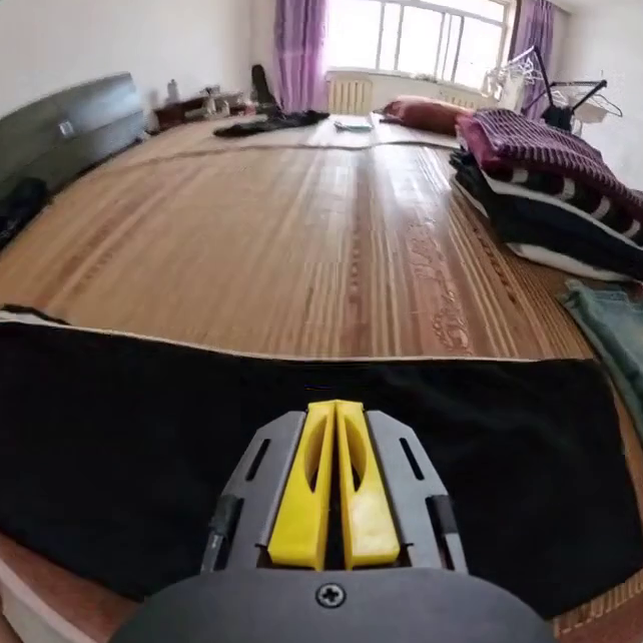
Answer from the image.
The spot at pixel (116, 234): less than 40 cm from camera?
nope

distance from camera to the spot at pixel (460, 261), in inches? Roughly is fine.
19 in

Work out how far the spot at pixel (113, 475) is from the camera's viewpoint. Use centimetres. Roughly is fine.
24 cm

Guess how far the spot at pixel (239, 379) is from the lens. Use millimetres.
324 mm

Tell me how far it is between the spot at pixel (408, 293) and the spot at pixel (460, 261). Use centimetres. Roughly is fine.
15 cm

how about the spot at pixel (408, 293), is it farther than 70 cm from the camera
nope

